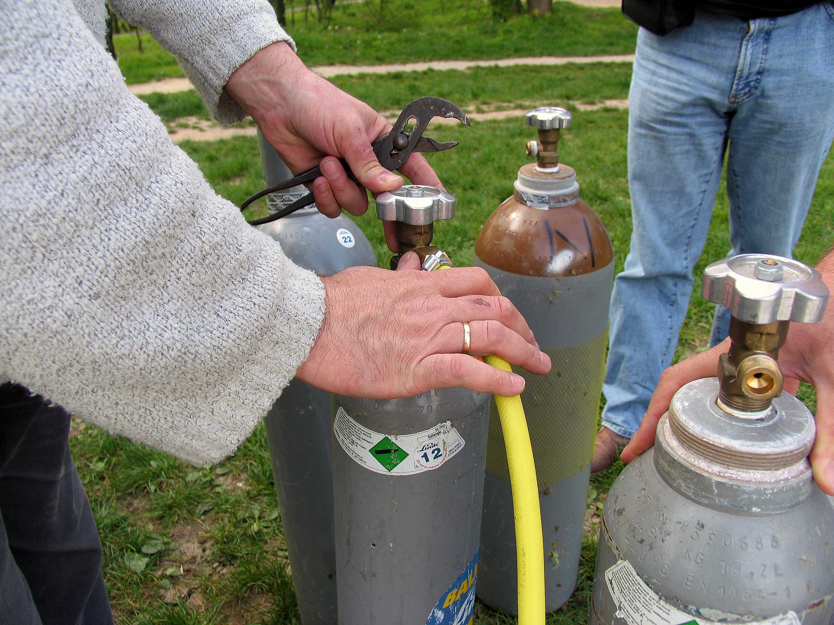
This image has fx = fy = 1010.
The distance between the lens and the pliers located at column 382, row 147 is 95.0 centimetres.
